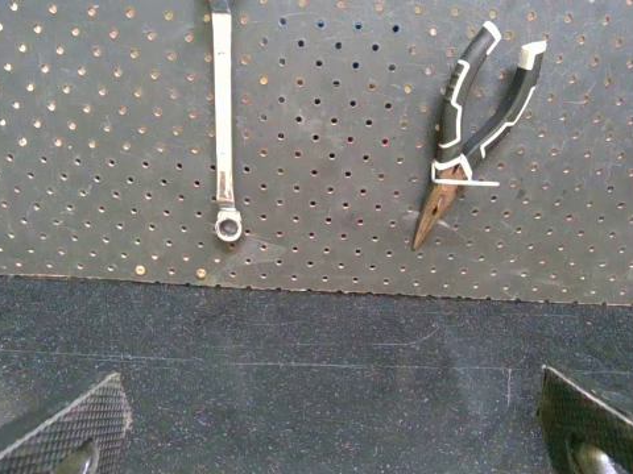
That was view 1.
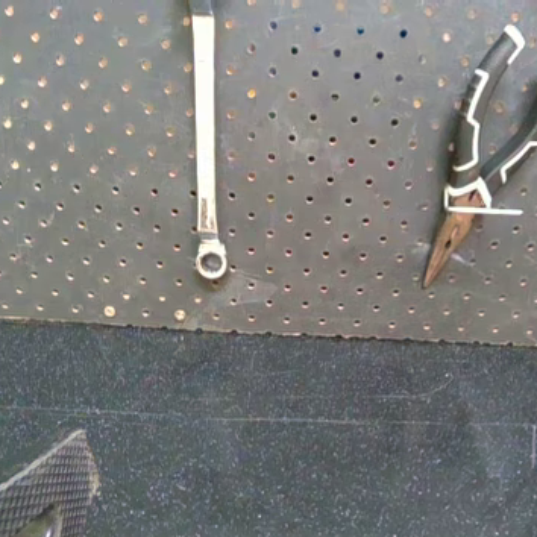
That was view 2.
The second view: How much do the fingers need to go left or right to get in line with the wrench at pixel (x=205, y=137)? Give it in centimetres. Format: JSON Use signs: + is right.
{"right_cm": -8.8}

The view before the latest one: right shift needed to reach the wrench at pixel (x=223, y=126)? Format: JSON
{"answer": false}

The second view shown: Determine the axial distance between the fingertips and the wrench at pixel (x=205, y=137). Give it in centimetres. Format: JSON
{"answer_cm": 24.1}

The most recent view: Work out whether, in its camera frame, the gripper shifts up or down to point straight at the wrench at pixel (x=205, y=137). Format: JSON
{"answer": "up"}

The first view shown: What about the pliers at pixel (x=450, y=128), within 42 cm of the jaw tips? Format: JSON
{"answer": true}

